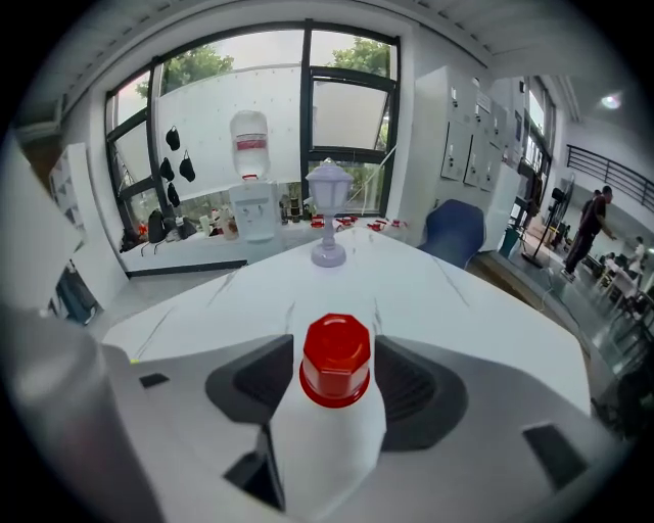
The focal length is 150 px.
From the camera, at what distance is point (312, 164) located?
1393 mm

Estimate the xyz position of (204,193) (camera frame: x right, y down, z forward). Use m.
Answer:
(-1.391, -0.729, 1.323)

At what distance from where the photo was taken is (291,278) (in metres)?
0.27

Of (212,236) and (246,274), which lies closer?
(246,274)

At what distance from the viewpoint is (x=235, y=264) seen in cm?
148.5

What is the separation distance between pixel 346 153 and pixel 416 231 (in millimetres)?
1013

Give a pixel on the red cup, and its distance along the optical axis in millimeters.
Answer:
[334,367], 86 millimeters

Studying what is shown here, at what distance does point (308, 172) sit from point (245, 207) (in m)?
0.76

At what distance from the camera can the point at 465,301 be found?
0.22 m

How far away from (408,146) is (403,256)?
145.0cm

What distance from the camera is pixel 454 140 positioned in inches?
30.83

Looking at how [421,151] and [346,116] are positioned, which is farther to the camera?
[346,116]

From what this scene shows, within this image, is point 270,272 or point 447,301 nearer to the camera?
point 447,301

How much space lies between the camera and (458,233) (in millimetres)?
892

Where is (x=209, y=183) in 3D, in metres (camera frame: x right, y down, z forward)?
(-1.298, -0.817, 1.283)

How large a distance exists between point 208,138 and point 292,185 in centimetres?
102.4

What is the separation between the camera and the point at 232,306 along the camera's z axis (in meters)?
0.21

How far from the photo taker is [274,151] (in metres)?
1.27
